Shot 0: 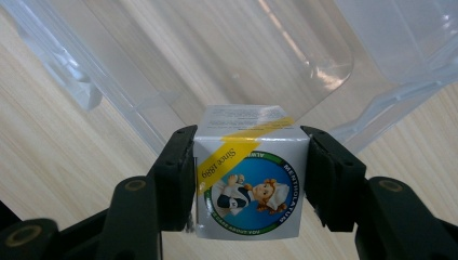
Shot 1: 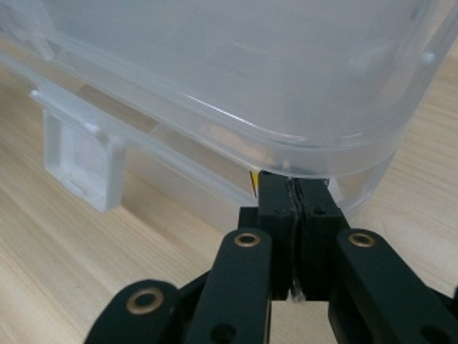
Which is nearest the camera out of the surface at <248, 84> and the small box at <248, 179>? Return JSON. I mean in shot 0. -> {"answer": "small box at <248, 179>"}
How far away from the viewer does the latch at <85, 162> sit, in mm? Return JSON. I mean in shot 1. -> {"answer_mm": 208}
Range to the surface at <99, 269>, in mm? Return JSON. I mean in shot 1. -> {"answer_mm": 234}
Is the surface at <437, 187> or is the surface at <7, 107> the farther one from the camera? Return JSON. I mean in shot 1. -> {"answer": "surface at <7, 107>"}
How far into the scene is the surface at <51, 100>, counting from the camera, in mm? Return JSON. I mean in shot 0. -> {"answer_mm": 218}
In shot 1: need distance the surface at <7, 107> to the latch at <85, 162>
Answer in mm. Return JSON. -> {"answer_mm": 212}
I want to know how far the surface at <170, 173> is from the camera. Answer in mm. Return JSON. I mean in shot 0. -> {"answer_mm": 70}
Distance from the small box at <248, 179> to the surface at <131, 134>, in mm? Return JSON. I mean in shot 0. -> {"answer_mm": 176}
